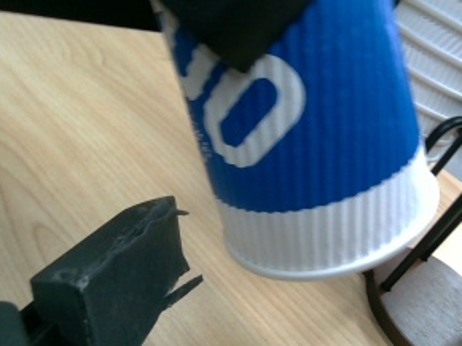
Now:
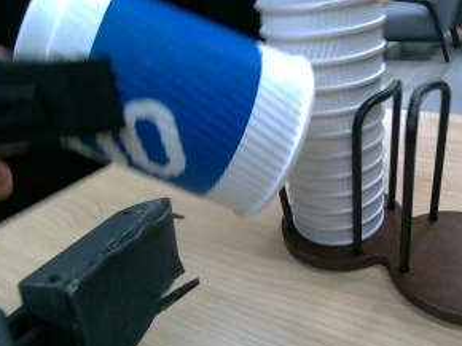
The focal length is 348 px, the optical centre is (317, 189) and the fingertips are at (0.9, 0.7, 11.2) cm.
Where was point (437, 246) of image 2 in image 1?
[420, 283]
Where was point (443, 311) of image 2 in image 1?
[406, 341]
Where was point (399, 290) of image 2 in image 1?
[370, 304]
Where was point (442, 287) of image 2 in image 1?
[413, 321]
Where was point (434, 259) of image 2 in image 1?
[414, 292]
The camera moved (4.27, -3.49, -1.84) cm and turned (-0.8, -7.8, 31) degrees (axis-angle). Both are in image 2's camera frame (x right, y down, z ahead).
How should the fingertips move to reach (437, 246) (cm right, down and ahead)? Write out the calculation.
Match in image 1: (420, 283)
Lens distortion: small
With the camera's turn undone = (420, 283) rotated by (0.8, 7.8, -31) degrees = (507, 200)
Parallax in x = 507 - 437 = 70 px
Pixels from centre = 507 - 317 = 190 px
Depth = (focal length * move right - pixels from centre * move ahead) / parallax = (348 * 4.27 - 190 * (-1.84)) / 70 = (1485.96 - (-349.6)) / 70 = 1835.56 / 70 = 26.2 cm
Right of the camera = (x - centre x) * depth / focal length = (437 - 317) * 26.2 / 348 = 9.0 cm
Down from the camera = (y - centre y) * depth / focal length = (246 - 189) * 26.2 / 348 = 4.3 cm
From the fingertips = (right, down, depth) - fingertips = (9.0, 4.3, 26.2) - (0.9, 0.7, 11.2) = (8.1, 3.6, 15.0) cm
Would closing now pinch that exact spot? no
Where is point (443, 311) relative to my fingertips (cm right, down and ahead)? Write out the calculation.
Match in image 1: (406, 341)
Lens distortion: small
With the camera's turn undone = (406, 341) rotated by (0.8, 7.8, -31) degrees = (525, 260)
Parallax in x = 525 - 443 = 82 px
Pixels from centre = 525 - 317 = 208 px
Depth = (focal length * move right - pixels from centre * move ahead) / parallax = (348 * 4.27 - 208 * (-1.84)) / 82 = (1485.96 - (-382.72)) / 82 = 1868.68 / 82 = 22.8 cm
Right of the camera = (x - centre x) * depth / focal length = (443 - 317) * 22.8 / 348 = 8.3 cm
Down from the camera = (y - centre y) * depth / focal length = (311 - 189) * 22.8 / 348 = 8.0 cm
From the fingertips = (right, down, depth) - fingertips = (8.3, 8.0, 22.8) - (0.9, 0.7, 11.2) = (7.4, 7.3, 11.6) cm
Would closing now pinch that exact spot? no
